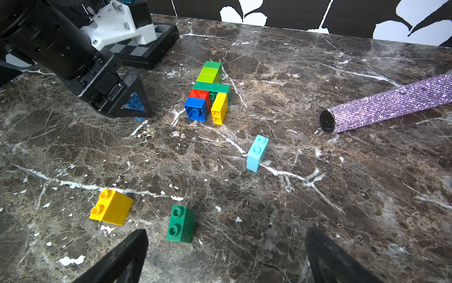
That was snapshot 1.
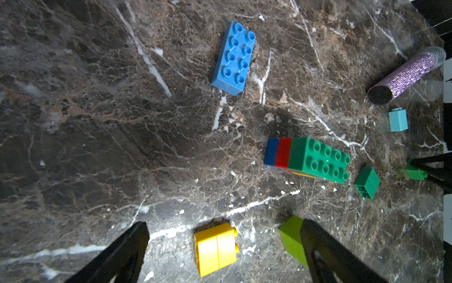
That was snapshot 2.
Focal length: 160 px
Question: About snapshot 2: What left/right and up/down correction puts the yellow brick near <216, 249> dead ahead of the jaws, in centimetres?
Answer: 0.5 centimetres to the left, 7.3 centimetres down

